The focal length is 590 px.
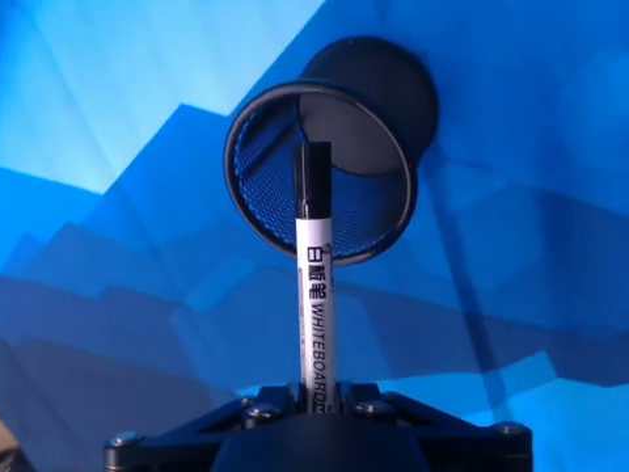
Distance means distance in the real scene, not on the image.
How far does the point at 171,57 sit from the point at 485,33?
18.4cm

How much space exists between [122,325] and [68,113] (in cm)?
18.1

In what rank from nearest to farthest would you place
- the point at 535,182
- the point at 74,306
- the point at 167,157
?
the point at 535,182, the point at 167,157, the point at 74,306

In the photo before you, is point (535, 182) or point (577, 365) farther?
point (577, 365)

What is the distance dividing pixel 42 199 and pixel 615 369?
41.7cm

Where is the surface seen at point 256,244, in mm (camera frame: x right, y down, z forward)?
(-40, 6, 412)

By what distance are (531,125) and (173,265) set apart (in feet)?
0.884

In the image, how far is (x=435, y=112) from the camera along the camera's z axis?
1.056ft

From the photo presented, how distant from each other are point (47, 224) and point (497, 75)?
0.347m

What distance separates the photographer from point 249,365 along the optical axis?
1.551ft

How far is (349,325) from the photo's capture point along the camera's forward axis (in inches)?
16.60

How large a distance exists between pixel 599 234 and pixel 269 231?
188 millimetres

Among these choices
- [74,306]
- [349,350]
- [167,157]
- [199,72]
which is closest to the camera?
[199,72]

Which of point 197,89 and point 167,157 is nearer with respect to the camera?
point 197,89

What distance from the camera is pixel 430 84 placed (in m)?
0.317

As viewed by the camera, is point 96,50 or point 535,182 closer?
point 535,182

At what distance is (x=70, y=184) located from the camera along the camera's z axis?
0.436 meters

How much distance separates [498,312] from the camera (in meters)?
0.378

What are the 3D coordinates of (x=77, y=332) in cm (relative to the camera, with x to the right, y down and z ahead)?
(-20.3, 8.3, 51.7)

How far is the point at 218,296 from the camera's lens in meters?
0.447

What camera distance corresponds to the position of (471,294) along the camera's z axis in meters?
0.378

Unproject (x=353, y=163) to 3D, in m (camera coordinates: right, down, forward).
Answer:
(0.023, -0.043, 0.351)

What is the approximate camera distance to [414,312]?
399 millimetres
